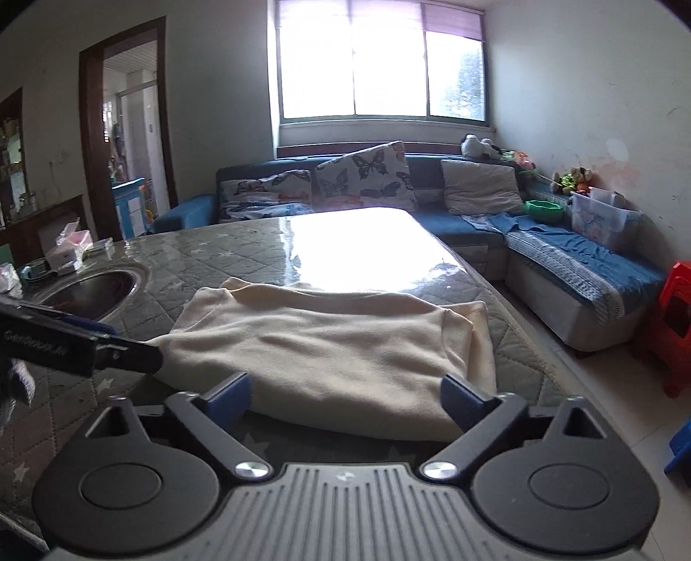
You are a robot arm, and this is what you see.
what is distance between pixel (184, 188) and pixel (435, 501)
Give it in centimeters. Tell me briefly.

Around 246.7 centimetres.

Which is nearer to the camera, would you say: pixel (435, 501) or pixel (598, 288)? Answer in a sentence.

It looks like pixel (435, 501) is nearer.

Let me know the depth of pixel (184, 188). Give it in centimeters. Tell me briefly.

202.2 centimetres.

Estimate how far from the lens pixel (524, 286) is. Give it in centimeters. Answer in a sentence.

The depth is 152.3 centimetres.

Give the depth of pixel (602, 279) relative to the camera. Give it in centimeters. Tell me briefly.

Roughly 102.5 centimetres from the viewpoint.

